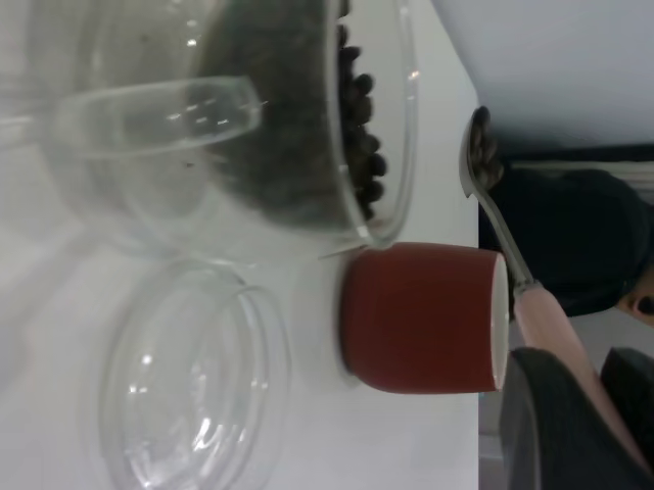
Suppose the frame were flipped horizontally; would the lid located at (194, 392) then be leftward of the red cup?
no

Using the usual image convention with the origin at the top-left corner, which has a greater row index: the lid or the red cup?
the lid

Starting your eye at the lid in the image and moving it to the red cup, does your gaze move left or right?
right

If a function returns true when its first argument is nearer the camera, does `check(the lid, the red cup)` return true?
yes

